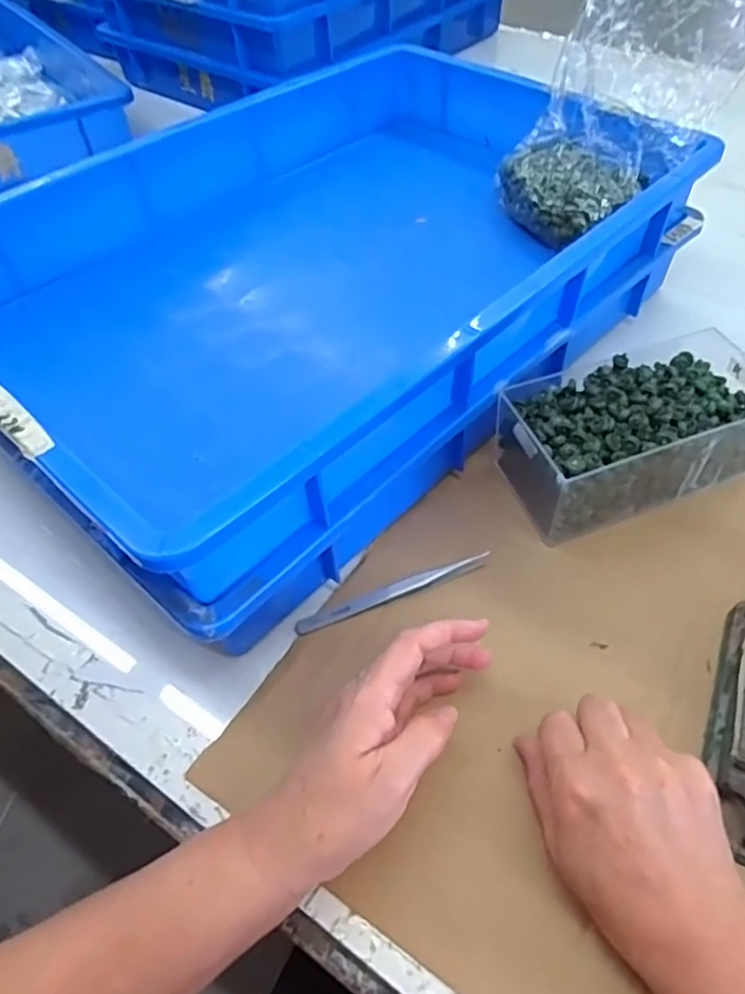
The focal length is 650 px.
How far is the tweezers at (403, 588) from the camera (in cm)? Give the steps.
Edge pixels: (294, 630), (489, 555)
Physical span across the line of sight ~ 13.4 cm
Span in pixels = sqrt((489 - 294)**2 + (630 - 555)**2) = 209 px
Depth = focal length * physical span / span in pixels = 650 * 13.4 / 209 = 41.7 cm
